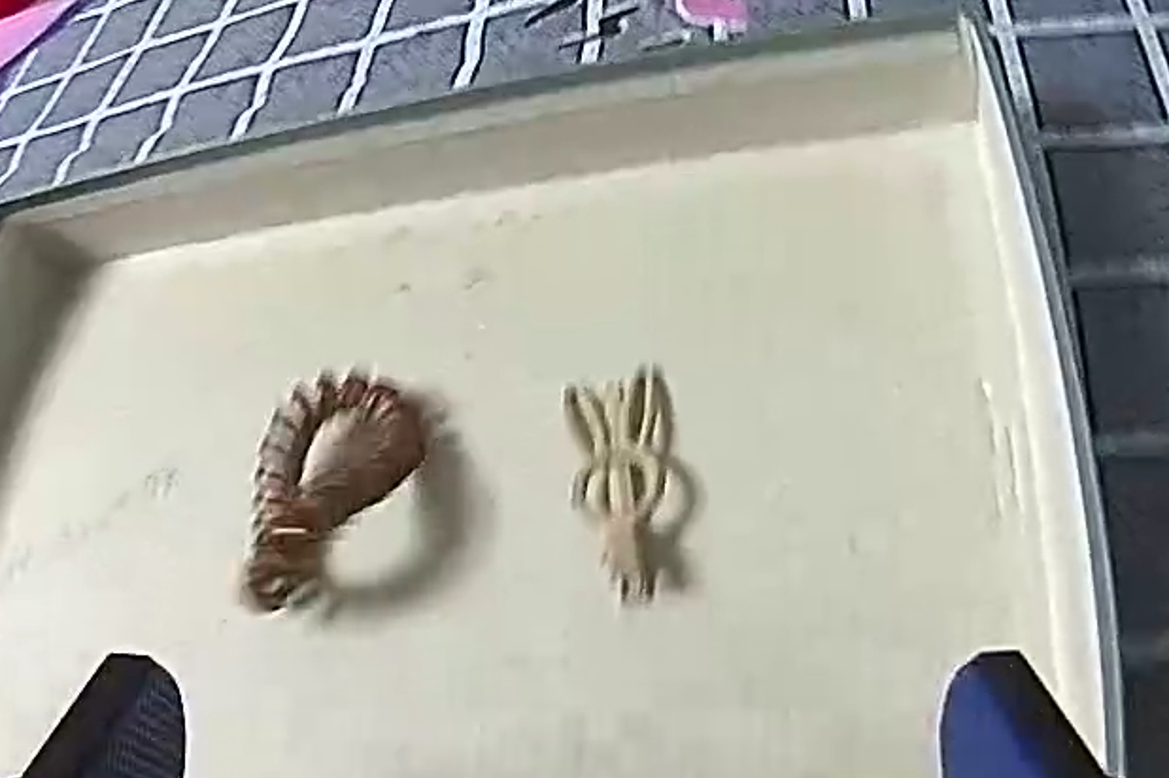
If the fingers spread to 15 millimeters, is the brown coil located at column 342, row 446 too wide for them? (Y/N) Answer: Y
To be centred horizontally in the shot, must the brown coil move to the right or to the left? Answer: right
